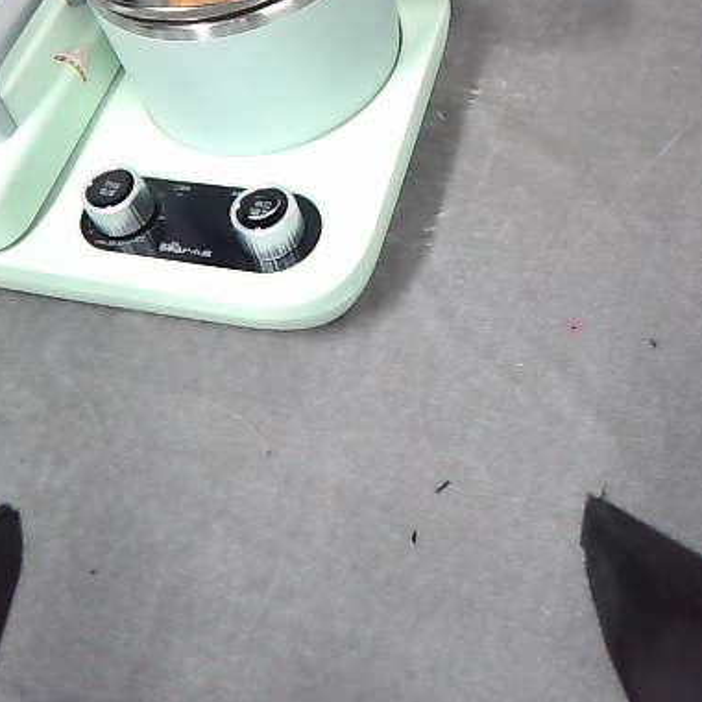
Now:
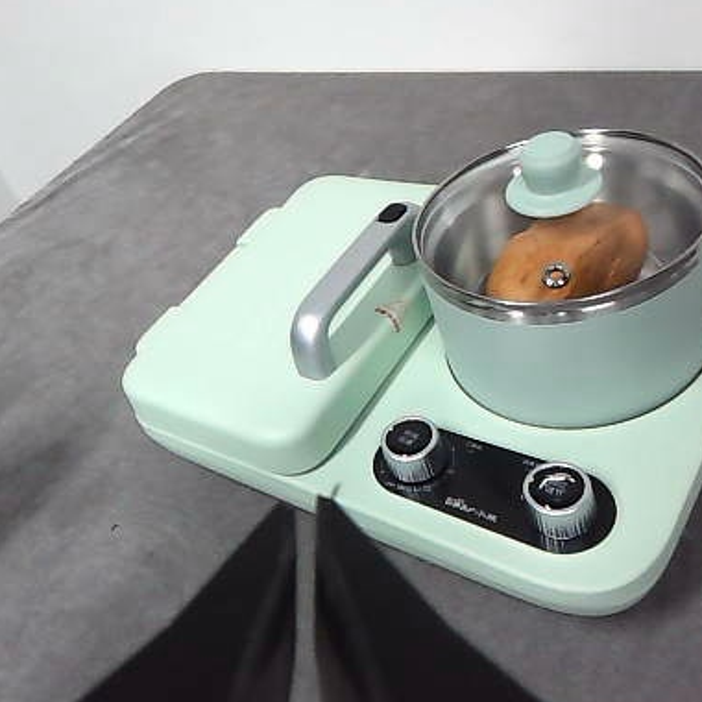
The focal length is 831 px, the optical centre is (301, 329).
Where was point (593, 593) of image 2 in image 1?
[310, 303]
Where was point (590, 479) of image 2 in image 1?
[294, 197]
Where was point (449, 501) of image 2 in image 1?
[163, 247]
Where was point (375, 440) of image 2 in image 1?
[78, 199]
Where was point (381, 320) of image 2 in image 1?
[62, 68]
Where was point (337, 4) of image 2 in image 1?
out of view
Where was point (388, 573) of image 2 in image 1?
on the gripper
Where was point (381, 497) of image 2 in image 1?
[94, 258]
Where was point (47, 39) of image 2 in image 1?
out of view
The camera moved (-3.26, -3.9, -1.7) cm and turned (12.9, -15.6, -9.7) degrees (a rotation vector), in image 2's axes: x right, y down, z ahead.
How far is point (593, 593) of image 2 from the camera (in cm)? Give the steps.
In image 1: (310, 303)
Lens distortion: small
Without the rotation = (310, 303) rotated by (-12.9, 15.6, 9.7) degrees = (533, 518)
Disparity in y = 518 - 593 = -75 px
Pixels from centre = 518 - 329 = 189 px
Depth = (focal length * move down - pixels from centre * move ahead) / disparity = (831 * (-3.9) - 189 * (-1.7)) / (-75) = (-3240.9 - (-321.3)) / (-75) = -2919.6 / (-75) = 38.9 cm
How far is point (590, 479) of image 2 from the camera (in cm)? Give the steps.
In image 1: (294, 197)
Lens distortion: small
Without the rotation = (294, 197) rotated by (-12.9, 15.6, 9.7) degrees = (531, 405)
Disparity in y = 405 - 479 = -74 px
Pixels from centre = 405 - 329 = 76 px
Depth = (focal length * move down - pixels from centre * move ahead) / disparity = (831 * (-3.9) - 76 * (-1.7)) / (-74) = (-3240.9 - (-129.2)) / (-74) = -3111.7 / (-74) = 42.0 cm
